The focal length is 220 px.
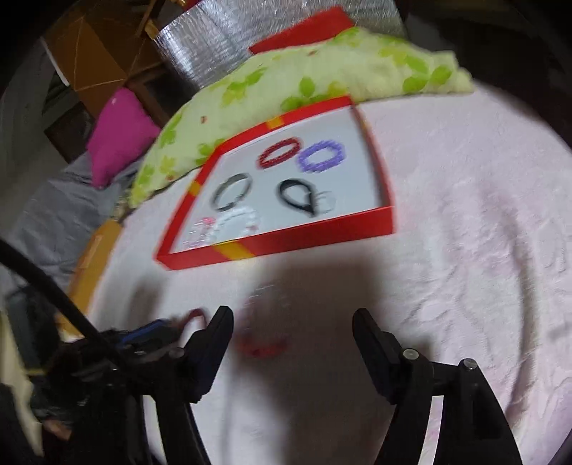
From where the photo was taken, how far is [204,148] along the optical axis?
0.40 m

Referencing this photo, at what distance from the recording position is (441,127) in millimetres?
203

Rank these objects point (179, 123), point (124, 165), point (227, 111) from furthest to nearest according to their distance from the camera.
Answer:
point (124, 165)
point (179, 123)
point (227, 111)

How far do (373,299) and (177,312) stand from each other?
0.649 ft

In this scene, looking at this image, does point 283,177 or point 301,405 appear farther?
point 283,177

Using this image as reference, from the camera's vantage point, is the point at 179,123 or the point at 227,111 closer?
the point at 227,111

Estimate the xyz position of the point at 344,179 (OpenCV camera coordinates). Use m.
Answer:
(0.054, -0.072, 0.207)

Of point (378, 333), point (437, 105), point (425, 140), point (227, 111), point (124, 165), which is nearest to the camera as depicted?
point (378, 333)

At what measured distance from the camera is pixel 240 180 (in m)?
0.29

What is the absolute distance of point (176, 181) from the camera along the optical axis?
48.5cm

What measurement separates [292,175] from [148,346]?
0.761 feet

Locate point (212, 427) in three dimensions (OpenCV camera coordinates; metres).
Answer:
(-0.062, 0.141, 0.126)

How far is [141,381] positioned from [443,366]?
0.12 metres

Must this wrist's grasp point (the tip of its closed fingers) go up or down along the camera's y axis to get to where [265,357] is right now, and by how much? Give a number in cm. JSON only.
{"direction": "down", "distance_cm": 4.0}

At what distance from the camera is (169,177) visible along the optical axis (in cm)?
46.8

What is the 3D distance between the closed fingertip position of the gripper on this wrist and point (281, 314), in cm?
3.3

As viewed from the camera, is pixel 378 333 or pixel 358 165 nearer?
pixel 378 333

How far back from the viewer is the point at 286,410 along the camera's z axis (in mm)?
118

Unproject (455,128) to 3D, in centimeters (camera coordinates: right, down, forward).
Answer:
(21.7, -16.1, 19.1)

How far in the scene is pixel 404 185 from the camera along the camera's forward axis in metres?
0.18

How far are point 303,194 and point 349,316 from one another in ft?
0.43

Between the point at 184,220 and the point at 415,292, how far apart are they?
11.76 inches

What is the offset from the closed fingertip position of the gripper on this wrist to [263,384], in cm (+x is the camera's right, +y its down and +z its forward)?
(-2.0, 5.7, 0.5)

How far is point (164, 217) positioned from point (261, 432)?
395mm

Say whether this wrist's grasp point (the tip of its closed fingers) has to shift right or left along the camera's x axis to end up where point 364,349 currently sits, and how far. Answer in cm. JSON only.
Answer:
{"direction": "right", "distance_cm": 3.3}

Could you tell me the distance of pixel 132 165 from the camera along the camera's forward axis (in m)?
0.66

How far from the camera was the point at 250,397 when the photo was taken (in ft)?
0.43
